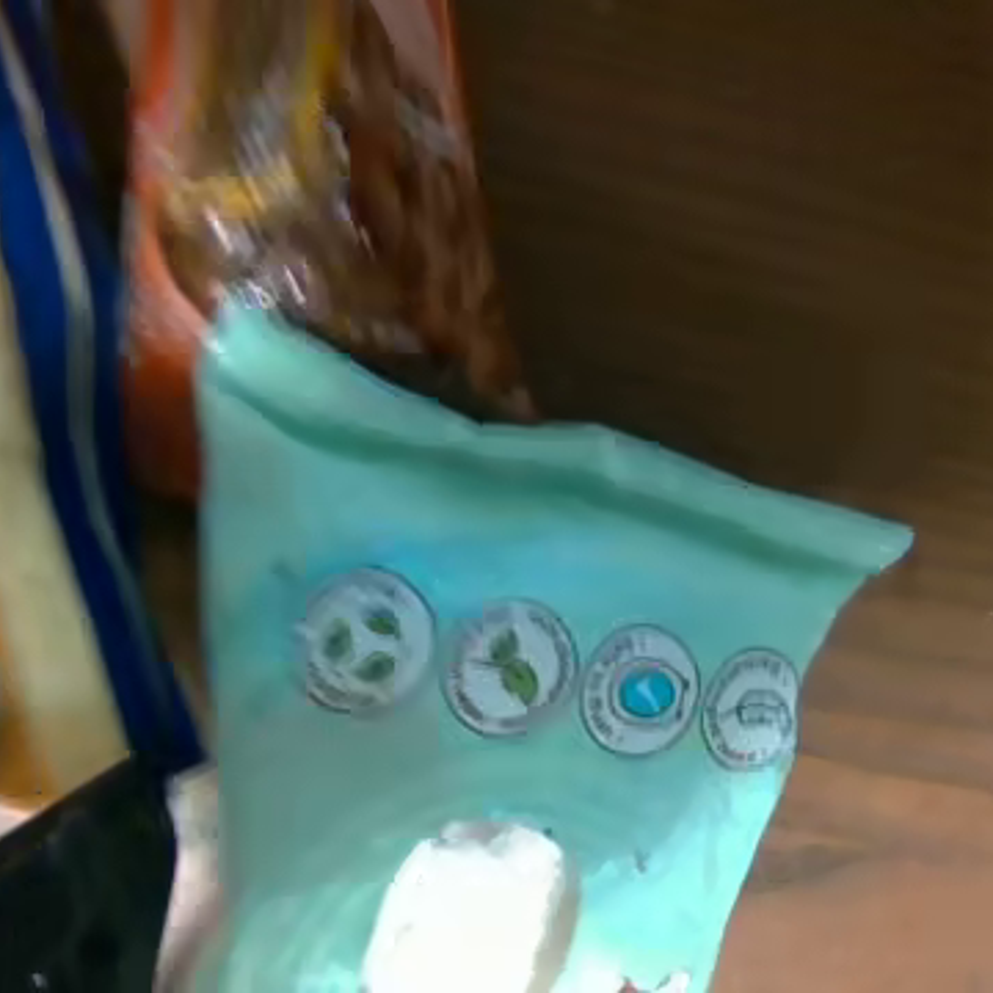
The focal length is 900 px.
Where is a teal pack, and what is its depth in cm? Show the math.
Location: (525, 605)
Edges: (209, 642), (764, 824)
Span in the image = √((764 - 209)² + (824 - 642)²) = 584 px
True span ≈ 6.8 cm
Depth = focal length × true span / span in the image = 900 × 6.8 / 584 = 10.5 cm
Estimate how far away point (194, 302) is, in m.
0.09
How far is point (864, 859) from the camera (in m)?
0.14
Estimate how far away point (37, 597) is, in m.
0.09
